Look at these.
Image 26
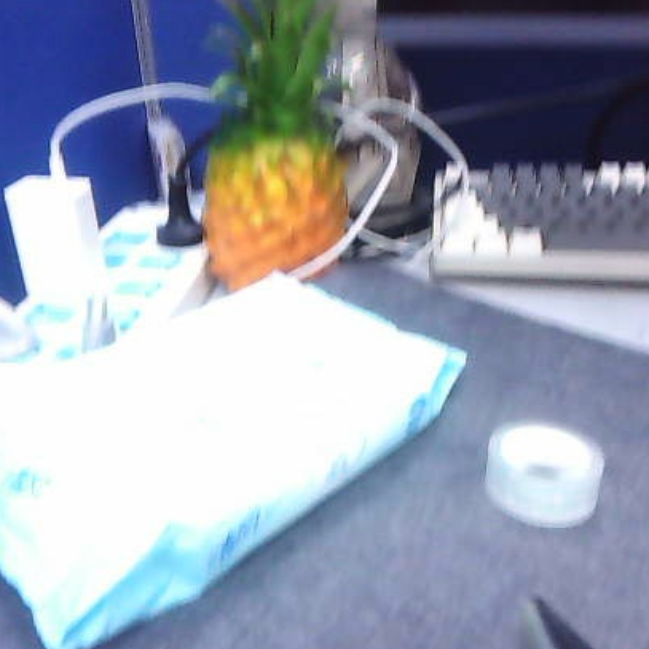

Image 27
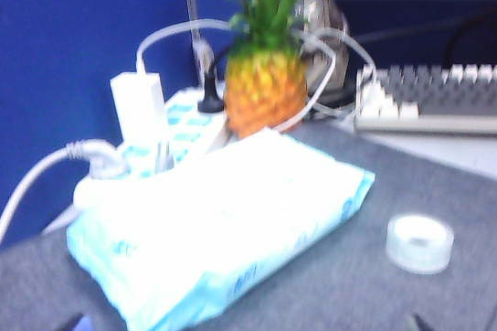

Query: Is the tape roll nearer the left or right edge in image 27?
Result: right
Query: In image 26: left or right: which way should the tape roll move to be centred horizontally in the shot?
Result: left
